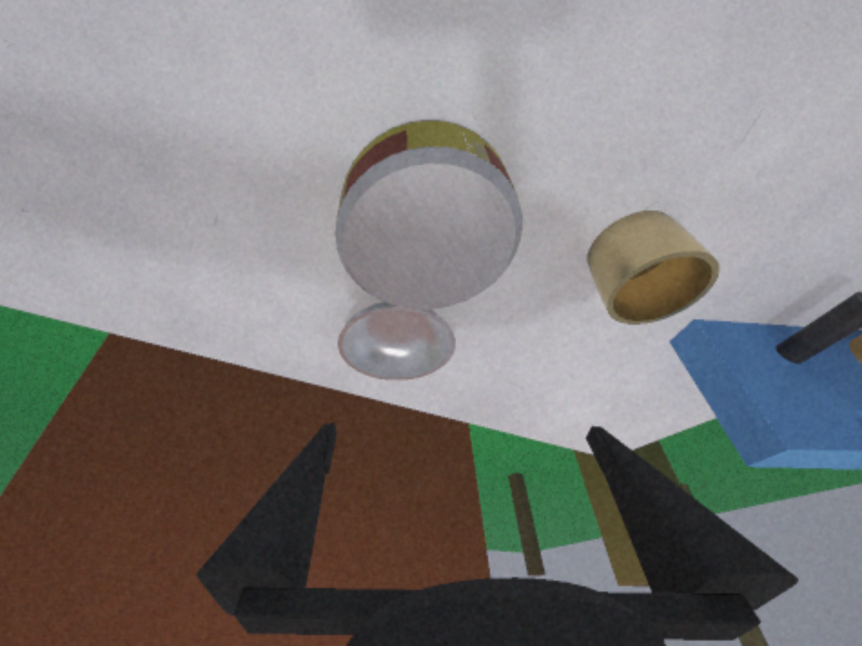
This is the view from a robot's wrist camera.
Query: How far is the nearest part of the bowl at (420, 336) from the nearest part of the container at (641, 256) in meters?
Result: about 0.09m
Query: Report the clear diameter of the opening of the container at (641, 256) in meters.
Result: about 0.04m
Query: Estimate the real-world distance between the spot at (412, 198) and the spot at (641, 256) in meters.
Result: about 0.11m
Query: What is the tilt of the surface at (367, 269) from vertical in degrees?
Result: about 90°
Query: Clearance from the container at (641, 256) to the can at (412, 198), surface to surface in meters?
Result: about 0.05m
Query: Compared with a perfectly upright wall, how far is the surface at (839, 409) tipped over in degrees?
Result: about 0°
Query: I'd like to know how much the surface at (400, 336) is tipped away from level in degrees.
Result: about 1°
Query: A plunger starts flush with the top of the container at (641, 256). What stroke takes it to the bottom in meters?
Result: about 0.03m
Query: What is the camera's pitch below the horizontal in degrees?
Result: about 42°
